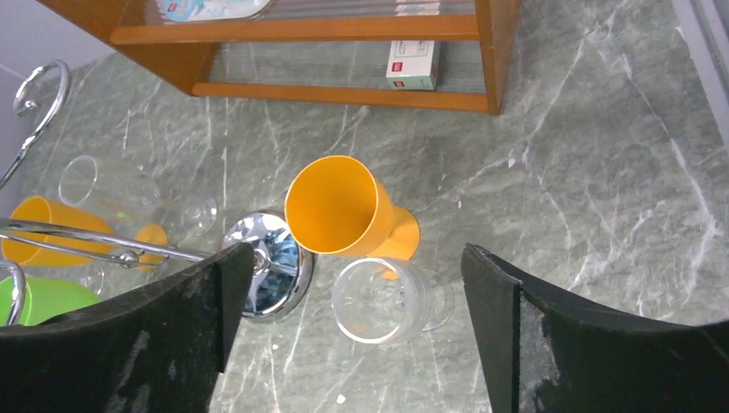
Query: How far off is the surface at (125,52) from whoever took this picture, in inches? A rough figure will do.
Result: 19 in
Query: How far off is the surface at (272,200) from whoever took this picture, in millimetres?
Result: 524 mm
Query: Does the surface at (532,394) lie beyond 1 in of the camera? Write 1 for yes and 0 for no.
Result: 1
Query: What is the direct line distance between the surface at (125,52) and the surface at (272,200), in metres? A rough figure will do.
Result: 0.28 m
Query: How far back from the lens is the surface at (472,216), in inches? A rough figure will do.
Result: 17 in
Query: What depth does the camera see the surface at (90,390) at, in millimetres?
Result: 64 mm
